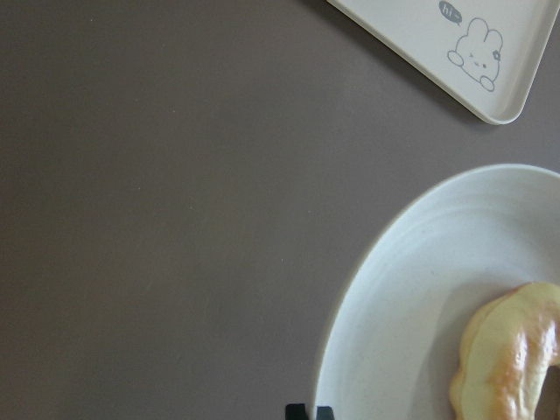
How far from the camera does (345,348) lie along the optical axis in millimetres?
166

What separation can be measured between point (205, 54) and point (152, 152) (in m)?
0.083

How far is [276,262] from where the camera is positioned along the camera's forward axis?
0.302 metres

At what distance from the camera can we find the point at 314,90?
325 mm

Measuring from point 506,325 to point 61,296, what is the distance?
0.812 ft

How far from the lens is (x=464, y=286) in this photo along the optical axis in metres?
0.188

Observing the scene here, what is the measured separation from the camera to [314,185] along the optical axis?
31.8cm

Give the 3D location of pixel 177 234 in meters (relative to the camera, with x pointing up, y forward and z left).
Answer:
(-0.015, 0.281, 0.071)

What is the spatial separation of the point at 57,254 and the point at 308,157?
7.37 inches

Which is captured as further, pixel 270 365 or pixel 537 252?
pixel 270 365

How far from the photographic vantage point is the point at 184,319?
0.277 meters

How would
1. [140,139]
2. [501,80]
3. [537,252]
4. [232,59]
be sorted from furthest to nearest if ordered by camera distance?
[501,80] → [232,59] → [140,139] → [537,252]

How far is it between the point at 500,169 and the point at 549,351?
81mm

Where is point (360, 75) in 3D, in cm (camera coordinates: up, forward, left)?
(11.4, 34.0, -6.6)

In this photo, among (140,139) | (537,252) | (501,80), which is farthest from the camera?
(501,80)

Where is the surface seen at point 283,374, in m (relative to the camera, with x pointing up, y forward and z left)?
(-0.118, 0.296, -0.002)

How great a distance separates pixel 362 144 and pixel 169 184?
0.519 ft

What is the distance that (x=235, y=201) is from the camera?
0.971 ft

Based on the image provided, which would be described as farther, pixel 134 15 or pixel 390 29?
pixel 390 29

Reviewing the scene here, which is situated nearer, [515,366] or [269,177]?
[515,366]

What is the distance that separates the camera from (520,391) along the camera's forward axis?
0.548 feet

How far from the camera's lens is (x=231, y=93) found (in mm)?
302
